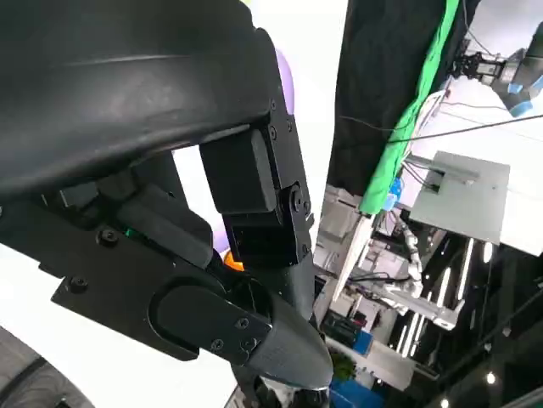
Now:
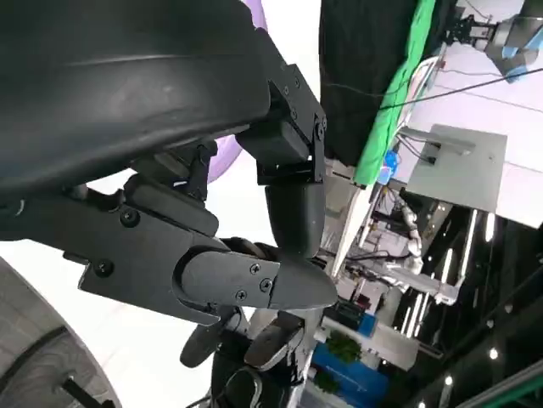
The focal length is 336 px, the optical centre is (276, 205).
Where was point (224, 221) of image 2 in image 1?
hidden
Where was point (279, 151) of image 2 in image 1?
moved
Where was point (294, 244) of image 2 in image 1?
moved
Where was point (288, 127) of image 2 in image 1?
moved
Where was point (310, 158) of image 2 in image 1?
moved
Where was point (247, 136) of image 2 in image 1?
moved
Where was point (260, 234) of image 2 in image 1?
hidden
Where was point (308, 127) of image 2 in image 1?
moved
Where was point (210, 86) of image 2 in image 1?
on the gripper
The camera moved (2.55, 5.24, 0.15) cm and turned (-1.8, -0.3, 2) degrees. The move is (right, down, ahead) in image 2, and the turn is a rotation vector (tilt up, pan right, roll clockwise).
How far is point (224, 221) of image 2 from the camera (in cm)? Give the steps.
Same point in image 1: hidden, so can't triangulate
Depth: about 46.4 cm
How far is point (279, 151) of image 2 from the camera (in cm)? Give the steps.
Same point in image 1: it moved, so can't triangulate
Depth: about 10.8 cm
